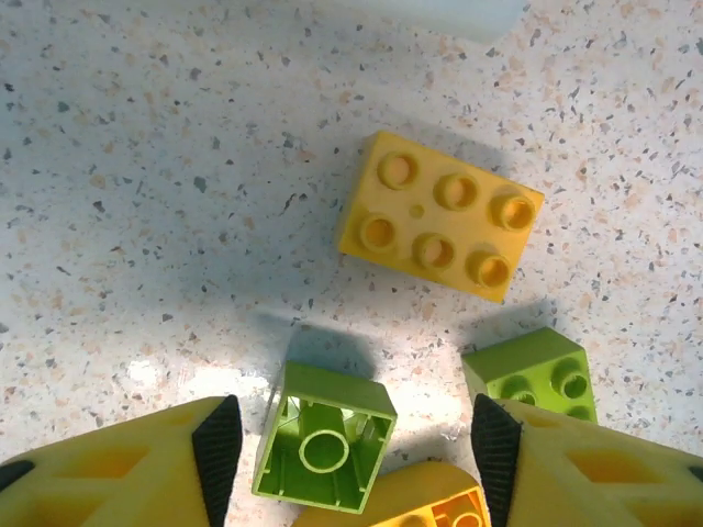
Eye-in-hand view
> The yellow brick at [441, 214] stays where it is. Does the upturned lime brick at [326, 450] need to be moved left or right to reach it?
right
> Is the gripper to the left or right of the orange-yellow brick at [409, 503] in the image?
left
